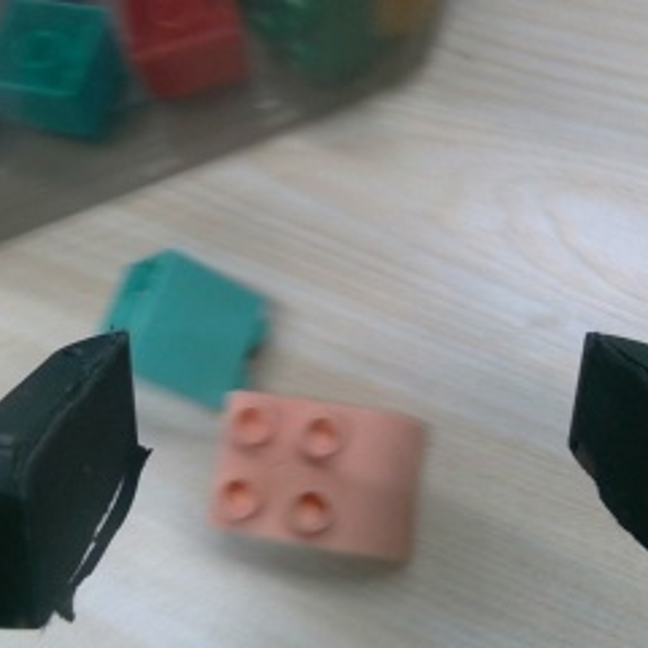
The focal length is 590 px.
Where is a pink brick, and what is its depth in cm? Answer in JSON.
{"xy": [319, 473], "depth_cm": 13.0}
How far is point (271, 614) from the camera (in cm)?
14.2
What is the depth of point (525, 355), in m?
0.155
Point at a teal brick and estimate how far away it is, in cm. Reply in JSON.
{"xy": [190, 325], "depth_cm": 14.0}
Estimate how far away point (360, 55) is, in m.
0.183
